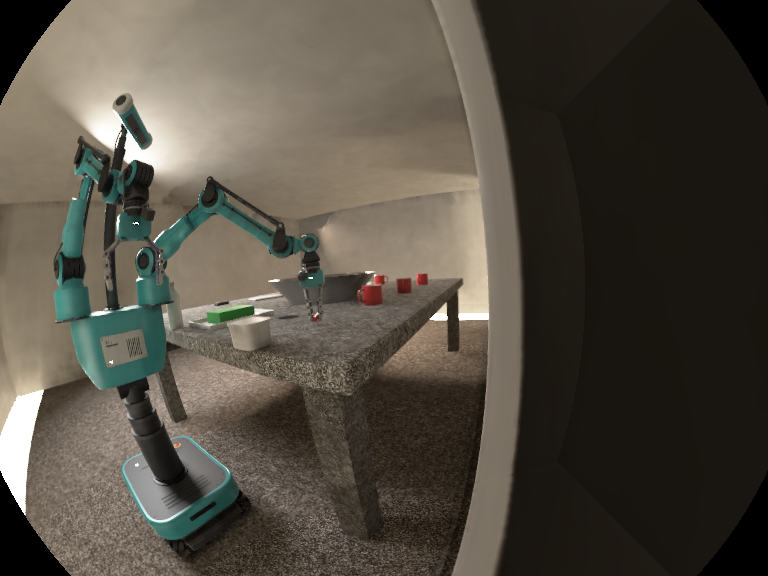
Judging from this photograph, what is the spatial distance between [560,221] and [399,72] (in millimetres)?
1740

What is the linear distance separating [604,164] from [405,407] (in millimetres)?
1851

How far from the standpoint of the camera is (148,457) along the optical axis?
1.747 ft

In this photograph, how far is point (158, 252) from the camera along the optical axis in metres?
0.422

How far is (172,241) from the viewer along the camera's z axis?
694mm

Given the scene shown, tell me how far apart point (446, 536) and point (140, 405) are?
1252 mm

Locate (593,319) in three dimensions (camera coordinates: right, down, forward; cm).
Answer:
(18.7, 2.8, 17.4)

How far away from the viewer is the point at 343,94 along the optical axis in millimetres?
1528

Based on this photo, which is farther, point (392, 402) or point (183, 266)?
point (183, 266)

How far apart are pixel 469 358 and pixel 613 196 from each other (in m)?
2.623

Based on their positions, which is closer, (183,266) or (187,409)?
(187,409)

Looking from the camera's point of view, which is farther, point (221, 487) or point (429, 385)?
point (429, 385)

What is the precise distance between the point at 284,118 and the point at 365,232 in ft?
12.011

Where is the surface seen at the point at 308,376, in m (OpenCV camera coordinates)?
(-0.177, 0.207, 0.559)

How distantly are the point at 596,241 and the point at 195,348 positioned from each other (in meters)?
1.158

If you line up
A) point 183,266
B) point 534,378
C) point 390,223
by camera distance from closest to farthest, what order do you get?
point 534,378 → point 183,266 → point 390,223

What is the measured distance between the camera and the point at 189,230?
726mm

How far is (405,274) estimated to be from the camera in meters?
5.107

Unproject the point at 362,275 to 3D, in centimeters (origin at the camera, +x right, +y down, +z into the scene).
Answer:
(-12.3, -7.1, 146.0)

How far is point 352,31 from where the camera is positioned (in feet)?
2.934

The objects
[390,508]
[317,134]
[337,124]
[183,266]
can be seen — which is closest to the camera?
[390,508]

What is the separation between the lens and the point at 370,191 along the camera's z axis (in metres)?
4.304

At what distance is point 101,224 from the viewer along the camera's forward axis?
1.881 m
